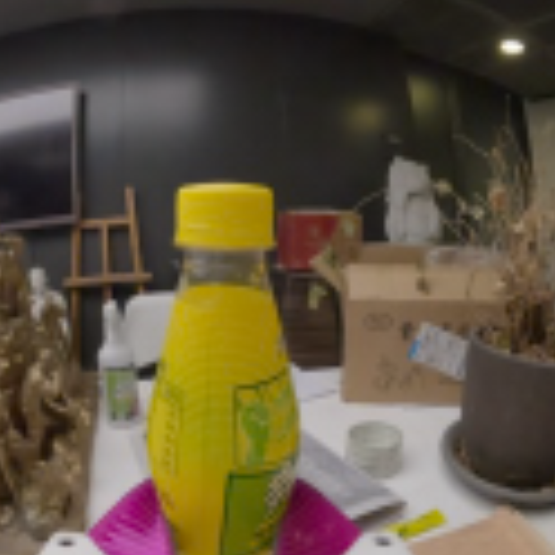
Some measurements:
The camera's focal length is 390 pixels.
Question: Let me know the depth of point column 351, row 33. (Unit: metres) Tell me briefly.
Answer: Point column 351, row 33 appears at a camera distance of 2.49 m.

Question: From where this photo was taken, how far away is point column 109, row 154 in metres? Tell me briefly.
Answer: From the lens, point column 109, row 154 is about 2.13 m away.

Question: Could you estimate how far point column 42, row 208 is from the camera in metres? Tell me briefly.
Answer: From where the picture was taken, point column 42, row 208 is about 1.98 m away.

Question: Please give distance of point column 42, row 208 from point column 154, row 64. (Unit: metres) Tell me briefly.
Answer: The distance of point column 42, row 208 from point column 154, row 64 is about 1.14 m.

Question: is point column 154, row 64 further away than 3 m from cam
Answer: no

